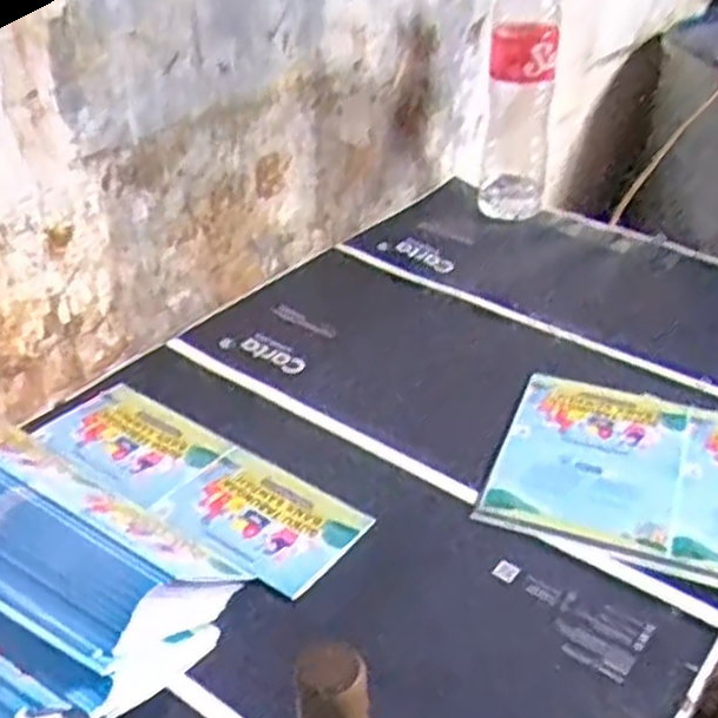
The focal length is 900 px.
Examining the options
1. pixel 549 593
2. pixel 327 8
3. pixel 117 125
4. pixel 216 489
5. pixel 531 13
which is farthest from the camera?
pixel 531 13

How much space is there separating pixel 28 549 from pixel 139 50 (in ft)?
1.513

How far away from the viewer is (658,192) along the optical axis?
224.7cm

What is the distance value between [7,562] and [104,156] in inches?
15.51

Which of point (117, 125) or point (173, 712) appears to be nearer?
point (173, 712)

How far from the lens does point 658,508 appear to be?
29.35 inches

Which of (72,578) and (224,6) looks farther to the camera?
(224,6)

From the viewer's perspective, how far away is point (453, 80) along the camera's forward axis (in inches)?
51.78

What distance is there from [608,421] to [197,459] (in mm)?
385

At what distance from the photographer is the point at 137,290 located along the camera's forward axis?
931 mm

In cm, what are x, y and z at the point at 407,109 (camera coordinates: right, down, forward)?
(6.7, -34.4, 124.9)

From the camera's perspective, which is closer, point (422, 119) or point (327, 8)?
point (327, 8)

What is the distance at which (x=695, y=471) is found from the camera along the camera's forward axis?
783 millimetres

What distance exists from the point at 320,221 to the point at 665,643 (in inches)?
27.55

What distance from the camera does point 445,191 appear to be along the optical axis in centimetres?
128.7

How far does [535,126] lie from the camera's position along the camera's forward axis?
4.009 ft

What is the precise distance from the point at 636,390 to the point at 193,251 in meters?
0.487

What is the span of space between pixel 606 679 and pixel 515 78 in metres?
0.823

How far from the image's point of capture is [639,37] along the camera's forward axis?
1938mm

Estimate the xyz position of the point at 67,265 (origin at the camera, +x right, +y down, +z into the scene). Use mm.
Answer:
(-271, -86, 842)

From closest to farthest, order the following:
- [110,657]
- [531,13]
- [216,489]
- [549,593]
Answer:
[110,657]
[549,593]
[216,489]
[531,13]

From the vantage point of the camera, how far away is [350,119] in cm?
112.2

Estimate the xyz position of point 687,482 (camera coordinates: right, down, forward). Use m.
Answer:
(0.286, 0.108, 0.776)
